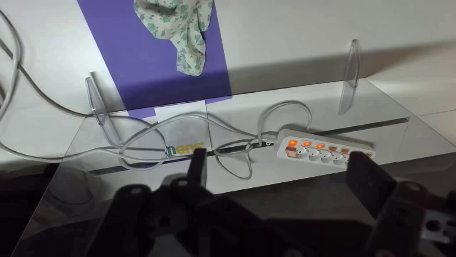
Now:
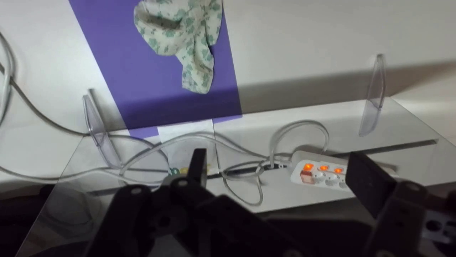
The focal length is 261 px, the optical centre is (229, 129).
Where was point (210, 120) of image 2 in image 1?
[203, 101]
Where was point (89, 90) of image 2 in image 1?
[91, 73]
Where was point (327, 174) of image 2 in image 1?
[310, 150]
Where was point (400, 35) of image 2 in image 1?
[372, 21]
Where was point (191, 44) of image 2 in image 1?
[185, 30]
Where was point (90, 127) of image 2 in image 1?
[93, 108]
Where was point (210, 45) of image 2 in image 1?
[202, 31]
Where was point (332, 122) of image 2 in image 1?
[314, 102]
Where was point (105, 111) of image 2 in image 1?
[106, 93]
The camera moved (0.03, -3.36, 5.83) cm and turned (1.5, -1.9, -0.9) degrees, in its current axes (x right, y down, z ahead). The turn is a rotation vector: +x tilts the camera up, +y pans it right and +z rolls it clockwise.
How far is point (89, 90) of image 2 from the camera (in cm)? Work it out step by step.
Same point in image 1: (91, 73)
Lens distortion: small
With the camera's turn undone = (91, 73) rotated by (-1.5, 1.9, 0.9) degrees = (103, 79)
Disparity in x = 103 - 89 = 14 px
Pixels from centre = 103 - 229 = -126 px
Depth = (focal length × move right - pixels from centre × move ahead) / disparity = (261 × 0.03 - (-126) × 5.83) / 14 = (7.83 - (-734.58)) / 14 = 742.41 / 14 = 53.0 cm
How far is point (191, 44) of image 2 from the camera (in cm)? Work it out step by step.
Same point in image 1: (185, 30)
Lens distortion: small
With the camera's turn undone = (185, 30) rotated by (-1.5, 1.9, 0.9) degrees = (196, 38)
Disparity in y = 38 - 44 = -6 px, too small to triangulate
Estimated depth ≈ 47.0 cm
